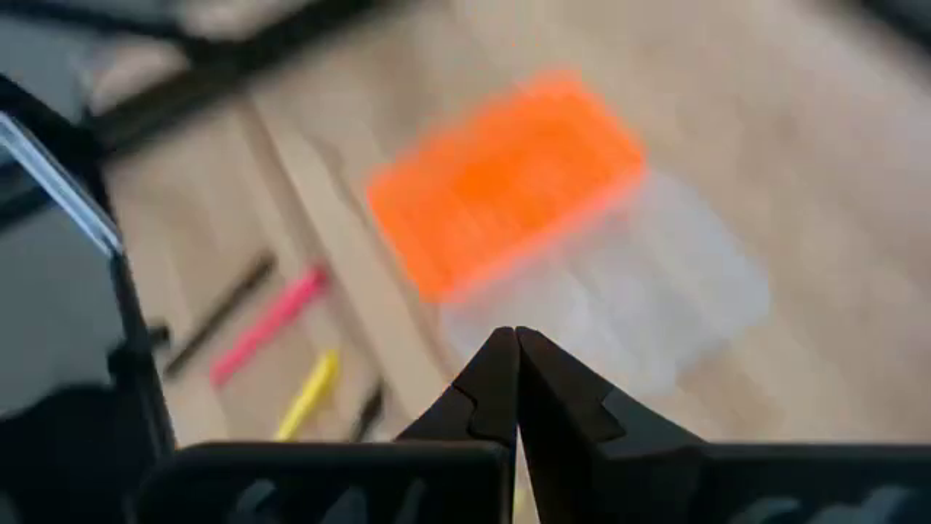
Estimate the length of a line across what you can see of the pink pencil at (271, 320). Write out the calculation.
Physical size ≈ 12.8 cm
Edge pixels: (211, 377), (323, 272)
Size in the image = √((323 - 211)² + (377 - 272)²) = 154 px
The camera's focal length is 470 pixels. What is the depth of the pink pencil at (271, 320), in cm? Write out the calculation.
Distance = focal length · physical size / size in the image = 470 · 12.8 / 154 = 39.1 cm
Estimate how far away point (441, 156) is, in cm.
44.2
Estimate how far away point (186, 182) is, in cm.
48.1
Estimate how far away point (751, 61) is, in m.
0.432
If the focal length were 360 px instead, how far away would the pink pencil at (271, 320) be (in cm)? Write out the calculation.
Distance = focal length · physical size / size in the image = 360 · 12.8 / 154 = 29.9 cm
